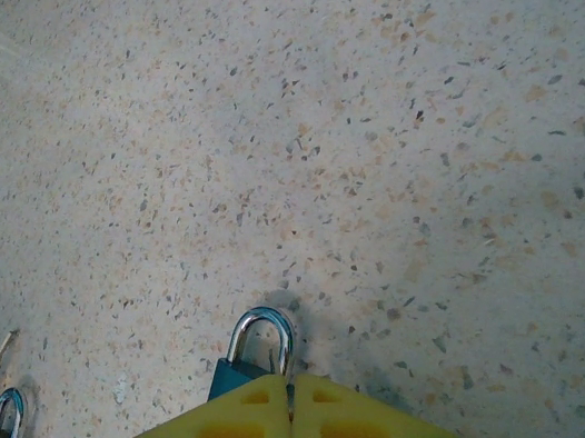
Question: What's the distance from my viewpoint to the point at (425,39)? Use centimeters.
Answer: 11.7 cm

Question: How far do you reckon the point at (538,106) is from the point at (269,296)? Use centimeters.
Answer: 8.2 cm

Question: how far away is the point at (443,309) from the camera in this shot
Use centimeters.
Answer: 9.7 cm

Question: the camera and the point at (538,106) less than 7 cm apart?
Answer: No

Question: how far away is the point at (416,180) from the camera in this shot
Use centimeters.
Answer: 10.8 cm

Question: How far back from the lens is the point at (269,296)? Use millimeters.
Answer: 126 mm

